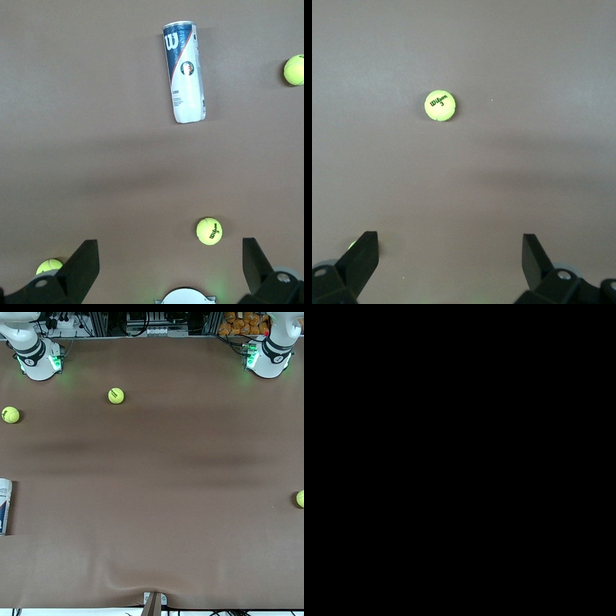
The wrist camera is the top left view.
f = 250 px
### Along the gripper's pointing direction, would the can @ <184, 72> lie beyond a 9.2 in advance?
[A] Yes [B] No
[A]

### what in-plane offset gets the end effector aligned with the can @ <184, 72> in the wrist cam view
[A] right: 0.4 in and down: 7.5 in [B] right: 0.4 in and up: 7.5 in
[B]

